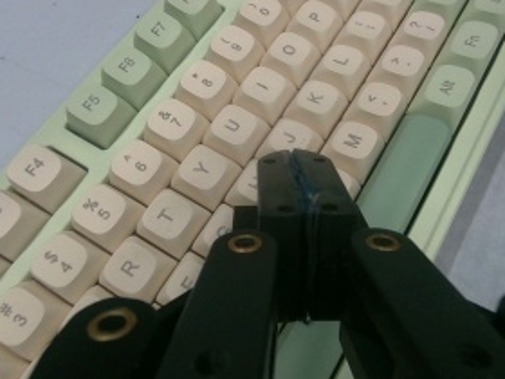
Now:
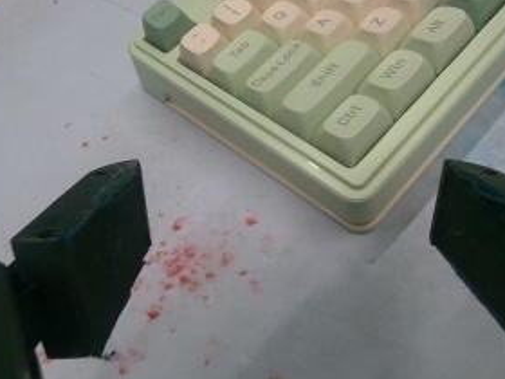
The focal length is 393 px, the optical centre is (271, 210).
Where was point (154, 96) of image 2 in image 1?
out of view
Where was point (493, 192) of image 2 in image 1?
on the gripper
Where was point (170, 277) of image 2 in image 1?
out of view
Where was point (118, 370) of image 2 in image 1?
out of view
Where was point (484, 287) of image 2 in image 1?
on the gripper
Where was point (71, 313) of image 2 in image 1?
on the gripper
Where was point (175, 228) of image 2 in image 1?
out of view
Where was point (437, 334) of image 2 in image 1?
out of view
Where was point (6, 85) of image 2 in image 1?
out of view
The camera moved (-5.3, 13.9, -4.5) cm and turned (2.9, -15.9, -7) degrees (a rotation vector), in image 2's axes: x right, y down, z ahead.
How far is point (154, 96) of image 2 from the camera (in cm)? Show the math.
Match in image 1: out of view, so can't triangulate
Depth ≈ 20.6 cm
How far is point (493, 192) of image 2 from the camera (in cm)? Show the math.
Match in image 1: it moves with the camera, so can't triangulate
Depth ≈ 8.2 cm
